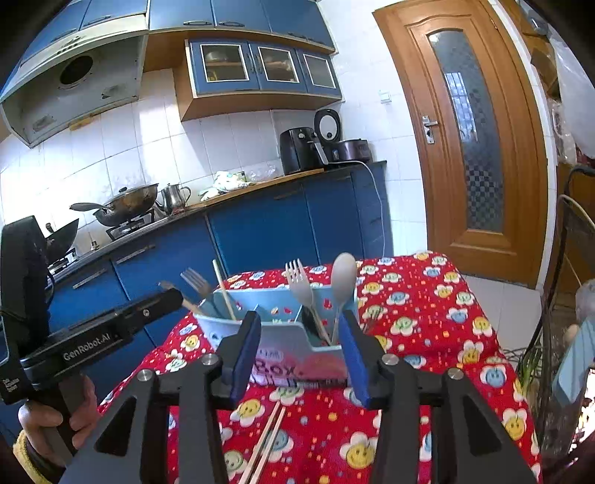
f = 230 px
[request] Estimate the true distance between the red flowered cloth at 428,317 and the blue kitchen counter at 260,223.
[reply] ~73.8cm
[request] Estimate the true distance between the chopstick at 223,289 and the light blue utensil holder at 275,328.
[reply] ~11.7cm
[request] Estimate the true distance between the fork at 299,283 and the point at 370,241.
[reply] ~128.1cm
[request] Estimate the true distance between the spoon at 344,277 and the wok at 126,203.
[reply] ~85.9cm
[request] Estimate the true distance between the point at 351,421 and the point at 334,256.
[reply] ~107.1cm
